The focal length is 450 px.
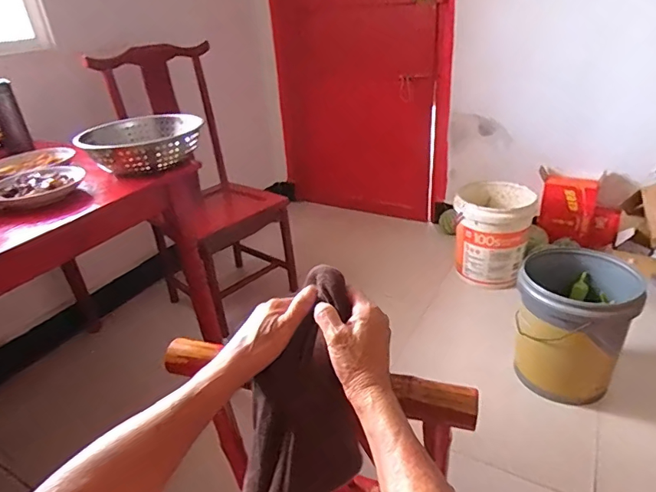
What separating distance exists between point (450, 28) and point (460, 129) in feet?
1.482

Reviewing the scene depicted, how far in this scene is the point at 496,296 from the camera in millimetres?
1889

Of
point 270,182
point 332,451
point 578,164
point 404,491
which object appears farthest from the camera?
point 270,182

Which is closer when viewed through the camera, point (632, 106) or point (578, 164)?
point (632, 106)

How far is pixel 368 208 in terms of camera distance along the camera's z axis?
2.859 metres

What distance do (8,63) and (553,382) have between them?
1.968 meters

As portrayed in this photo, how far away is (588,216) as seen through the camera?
196.1cm

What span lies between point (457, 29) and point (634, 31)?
2.344 ft

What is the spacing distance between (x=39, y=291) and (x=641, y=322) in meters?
2.390

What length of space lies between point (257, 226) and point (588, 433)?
4.315ft

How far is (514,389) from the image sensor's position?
4.945ft

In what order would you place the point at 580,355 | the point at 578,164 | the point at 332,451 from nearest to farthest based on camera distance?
the point at 332,451 < the point at 580,355 < the point at 578,164

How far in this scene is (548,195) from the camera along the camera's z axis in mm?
2054

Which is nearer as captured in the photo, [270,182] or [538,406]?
[538,406]

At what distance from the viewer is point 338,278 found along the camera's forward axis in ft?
1.592

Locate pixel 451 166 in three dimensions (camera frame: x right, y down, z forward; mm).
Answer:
(616, -395, 2247)

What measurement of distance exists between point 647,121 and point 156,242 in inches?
91.17

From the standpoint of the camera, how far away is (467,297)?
6.412ft

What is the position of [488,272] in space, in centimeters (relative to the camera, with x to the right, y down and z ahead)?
(66.8, 11.0, 188.0)

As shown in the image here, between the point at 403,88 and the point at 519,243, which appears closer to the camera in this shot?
the point at 519,243

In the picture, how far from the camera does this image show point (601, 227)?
193.9cm

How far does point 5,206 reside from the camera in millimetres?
937

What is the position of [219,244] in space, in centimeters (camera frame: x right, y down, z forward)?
(-42.8, -0.5, 178.3)
